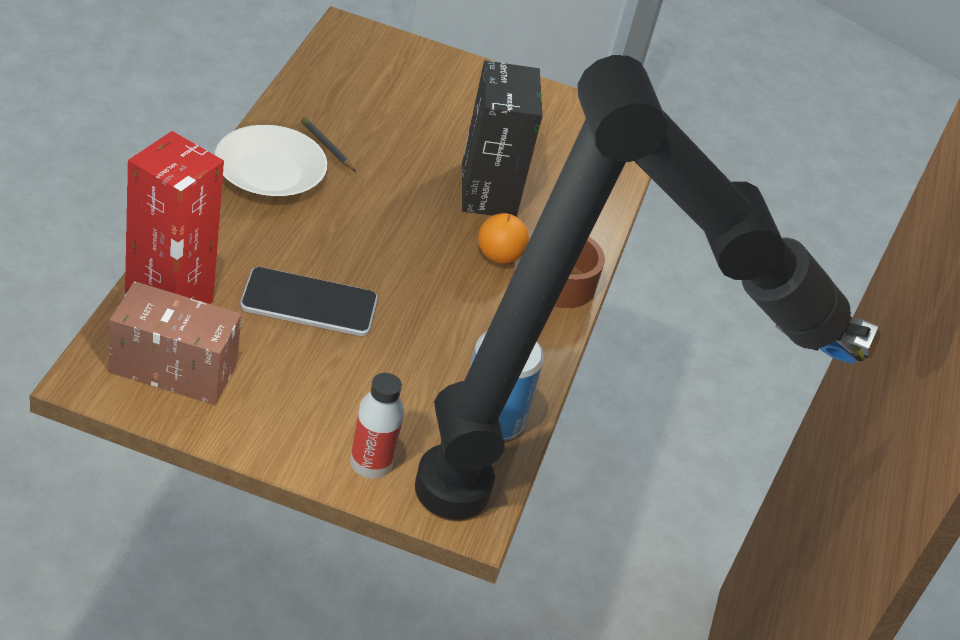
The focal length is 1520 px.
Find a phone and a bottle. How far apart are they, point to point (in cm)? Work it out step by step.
Phone: at (309, 301), depth ≈ 174.7 cm
Bottle: at (378, 427), depth ≈ 153.2 cm
Difference in the image plane ≈ 16.0 cm
Depth difference = 174.7 - 153.2 = 21.5 cm
Total distance = √(difference in the image plane² + depth difference²) = √(16.0² + 21.5²) = 26.8 cm
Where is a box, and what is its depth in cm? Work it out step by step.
Position in the image: (501, 138)
Opposite edges: (485, 214), (518, 65)
Apparent size = √((518 - 485)² + (214 - 65)²) = 153 px
Physical size ≈ 19.0 cm
Distance from the camera = focal length × physical size / apparent size = 1520 × 19.0 / 153 = 188.8 cm
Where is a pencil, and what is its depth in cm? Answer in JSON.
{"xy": [327, 143], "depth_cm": 196.1}
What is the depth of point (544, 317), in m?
1.399
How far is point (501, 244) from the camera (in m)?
1.827
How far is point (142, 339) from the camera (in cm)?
158.0
